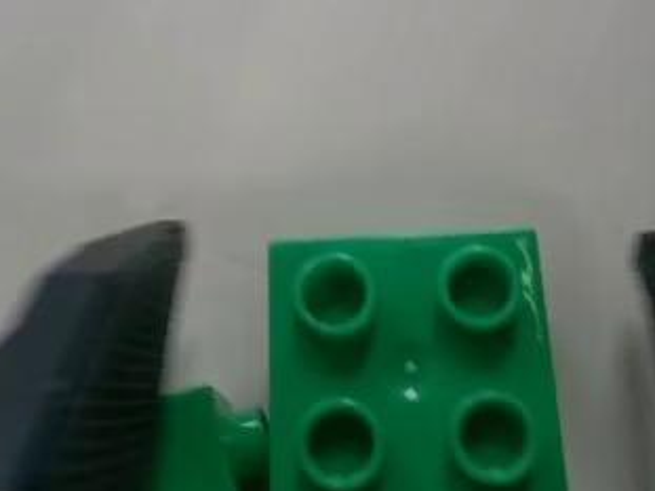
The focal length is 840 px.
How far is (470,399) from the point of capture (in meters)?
0.09

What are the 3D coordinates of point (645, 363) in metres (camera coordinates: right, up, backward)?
(0.039, -0.015, -0.102)

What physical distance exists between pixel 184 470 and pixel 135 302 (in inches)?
0.75

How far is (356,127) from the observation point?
0.386ft

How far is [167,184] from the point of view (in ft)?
0.38

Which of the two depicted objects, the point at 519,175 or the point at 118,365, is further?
the point at 519,175

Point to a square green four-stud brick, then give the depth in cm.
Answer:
(411, 376), 8.9 cm

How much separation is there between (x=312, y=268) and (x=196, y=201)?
30 mm

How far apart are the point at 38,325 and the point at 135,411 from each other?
0.046ft

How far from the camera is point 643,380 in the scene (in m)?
0.10

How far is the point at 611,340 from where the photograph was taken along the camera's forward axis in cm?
10.3

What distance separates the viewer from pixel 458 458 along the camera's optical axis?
0.08 meters

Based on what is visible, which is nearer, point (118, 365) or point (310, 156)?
point (118, 365)

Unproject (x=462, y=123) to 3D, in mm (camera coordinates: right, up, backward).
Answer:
(19, 17, -117)

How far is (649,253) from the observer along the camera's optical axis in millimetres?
97

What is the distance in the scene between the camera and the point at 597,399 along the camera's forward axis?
0.331 ft

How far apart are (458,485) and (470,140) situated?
0.05 metres
